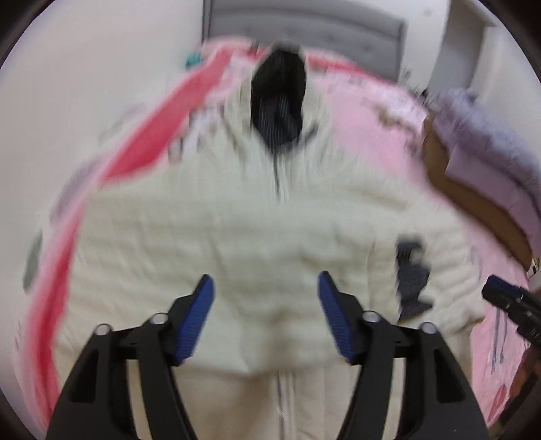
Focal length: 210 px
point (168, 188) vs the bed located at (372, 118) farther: bed located at (372, 118)
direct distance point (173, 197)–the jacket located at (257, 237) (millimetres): 111
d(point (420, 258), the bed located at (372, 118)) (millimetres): 534
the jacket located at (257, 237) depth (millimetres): 210
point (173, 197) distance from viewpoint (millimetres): 225
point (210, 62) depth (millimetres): 811
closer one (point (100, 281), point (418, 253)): point (100, 281)
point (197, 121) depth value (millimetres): 428
